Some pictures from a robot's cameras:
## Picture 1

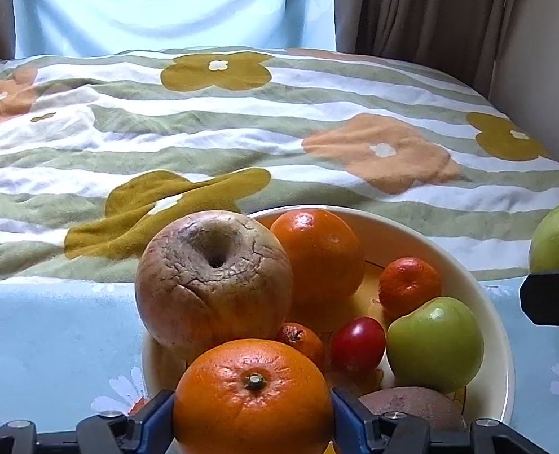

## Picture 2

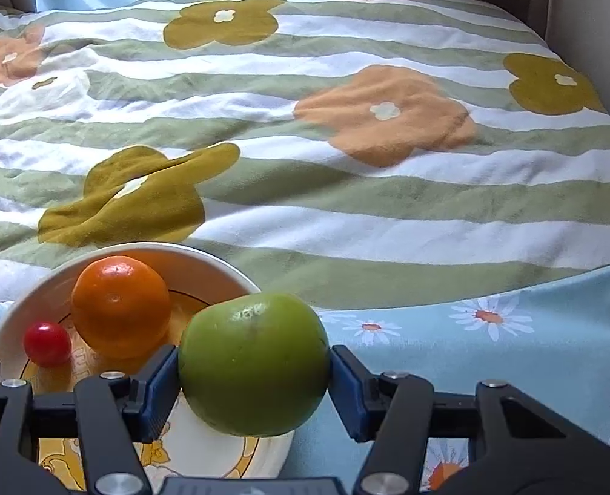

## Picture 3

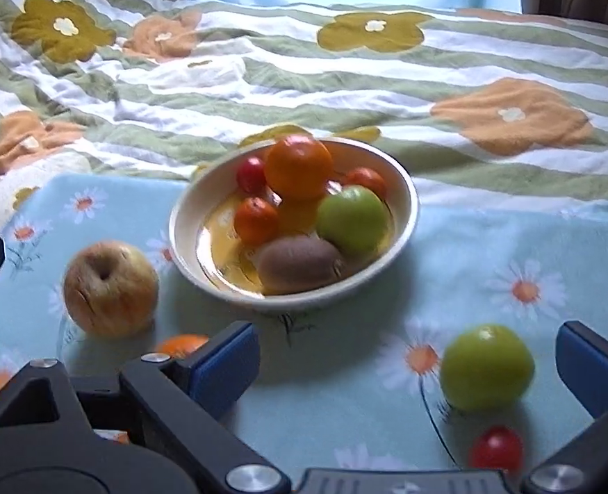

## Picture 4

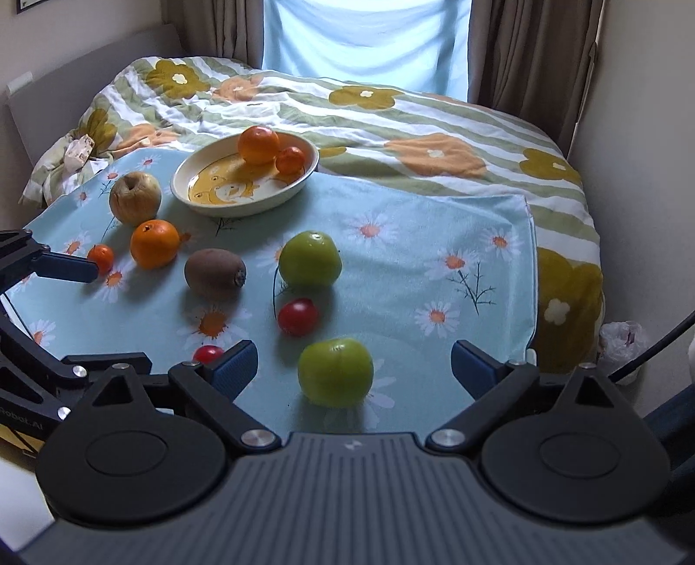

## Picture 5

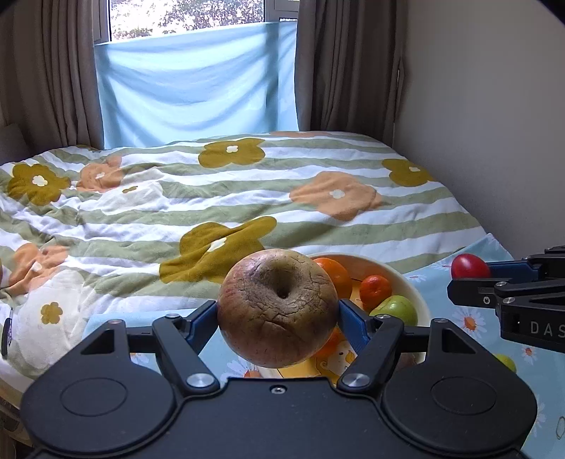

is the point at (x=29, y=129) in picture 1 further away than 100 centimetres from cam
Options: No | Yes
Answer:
No
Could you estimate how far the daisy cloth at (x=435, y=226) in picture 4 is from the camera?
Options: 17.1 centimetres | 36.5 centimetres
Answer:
36.5 centimetres
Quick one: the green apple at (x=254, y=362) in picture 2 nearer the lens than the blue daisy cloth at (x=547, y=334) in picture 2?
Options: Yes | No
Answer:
Yes
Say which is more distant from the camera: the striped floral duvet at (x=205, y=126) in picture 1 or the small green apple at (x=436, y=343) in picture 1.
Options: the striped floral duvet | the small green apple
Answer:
the striped floral duvet
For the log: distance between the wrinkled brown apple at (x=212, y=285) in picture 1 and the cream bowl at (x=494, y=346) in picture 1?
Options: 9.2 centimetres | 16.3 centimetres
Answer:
16.3 centimetres
